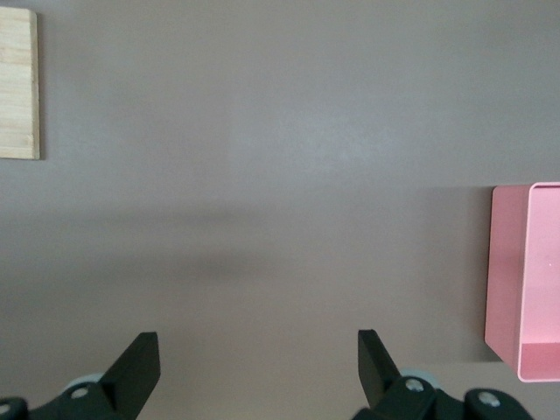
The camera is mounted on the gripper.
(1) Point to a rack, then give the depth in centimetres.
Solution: Rack not visible
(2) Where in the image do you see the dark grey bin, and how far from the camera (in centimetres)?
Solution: No dark grey bin in view
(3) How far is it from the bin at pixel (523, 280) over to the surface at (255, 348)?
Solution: 46.7 centimeters
